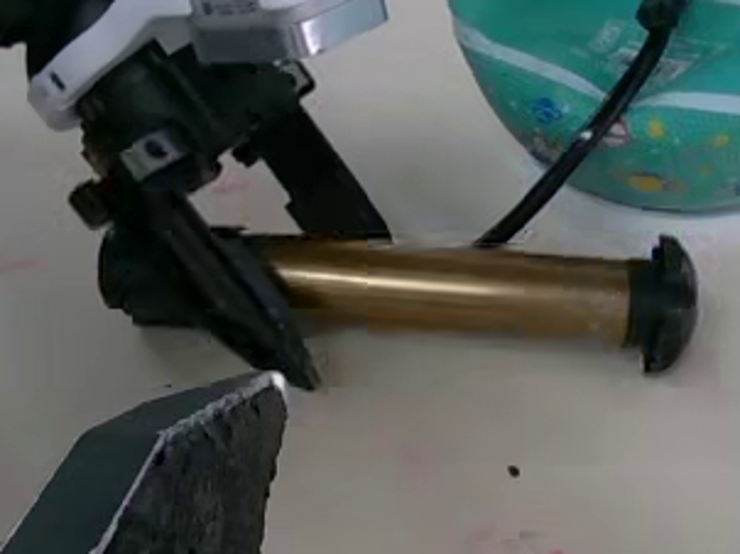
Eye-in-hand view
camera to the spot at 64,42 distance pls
roughly 30.2 centimetres
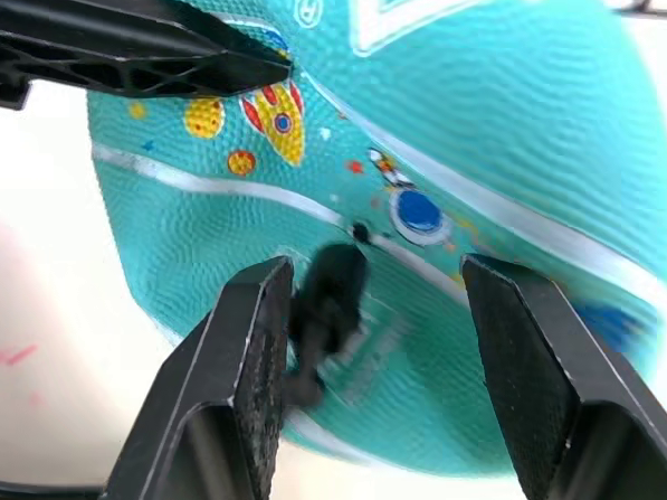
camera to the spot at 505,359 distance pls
roughly 7.4 centimetres
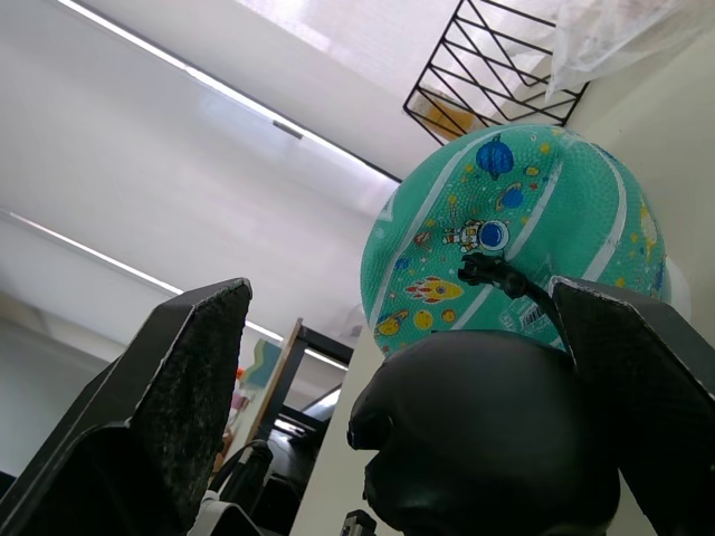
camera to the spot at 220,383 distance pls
roughly 8.2 centimetres
